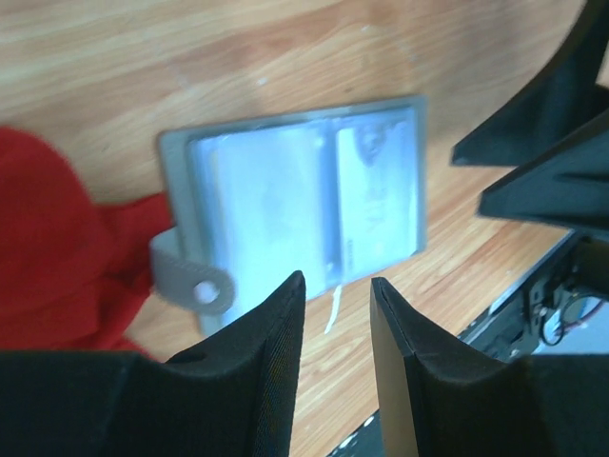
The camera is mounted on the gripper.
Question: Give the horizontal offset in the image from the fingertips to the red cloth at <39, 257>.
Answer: Approximately 0.100 m to the left.

